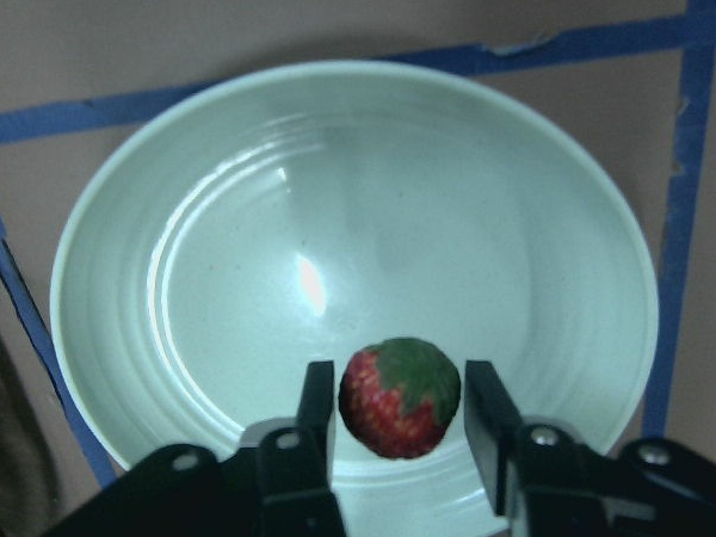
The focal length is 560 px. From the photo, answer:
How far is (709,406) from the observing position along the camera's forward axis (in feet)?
0.75

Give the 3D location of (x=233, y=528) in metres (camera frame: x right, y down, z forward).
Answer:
(-0.023, 0.047, 0.101)

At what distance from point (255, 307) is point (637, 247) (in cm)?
12.9

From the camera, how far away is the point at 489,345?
209mm

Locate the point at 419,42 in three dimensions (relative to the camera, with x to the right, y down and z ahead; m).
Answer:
(0.019, -0.068, 0.167)

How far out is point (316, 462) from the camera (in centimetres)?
10.3

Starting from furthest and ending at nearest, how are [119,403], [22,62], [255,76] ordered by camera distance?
[119,403] → [22,62] → [255,76]

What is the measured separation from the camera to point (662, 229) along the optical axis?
19.3cm

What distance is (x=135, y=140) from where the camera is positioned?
15.7 cm

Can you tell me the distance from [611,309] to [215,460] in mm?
142

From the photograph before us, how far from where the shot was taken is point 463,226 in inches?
7.36

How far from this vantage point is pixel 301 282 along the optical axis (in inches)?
7.85

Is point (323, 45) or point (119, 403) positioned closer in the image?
point (323, 45)

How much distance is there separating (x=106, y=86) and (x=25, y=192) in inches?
1.98

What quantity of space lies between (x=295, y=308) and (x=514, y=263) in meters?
0.08

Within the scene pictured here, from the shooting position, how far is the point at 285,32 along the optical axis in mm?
167

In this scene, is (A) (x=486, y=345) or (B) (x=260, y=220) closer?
(B) (x=260, y=220)

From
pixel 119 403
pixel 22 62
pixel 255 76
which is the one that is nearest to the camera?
pixel 255 76

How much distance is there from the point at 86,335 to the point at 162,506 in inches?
4.70

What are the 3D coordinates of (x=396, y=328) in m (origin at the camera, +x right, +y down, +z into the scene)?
(0.014, 0.022, 0.207)

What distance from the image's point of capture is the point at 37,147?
0.606 ft

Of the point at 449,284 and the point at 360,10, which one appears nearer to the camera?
the point at 360,10

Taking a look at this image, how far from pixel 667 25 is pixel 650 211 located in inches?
2.36
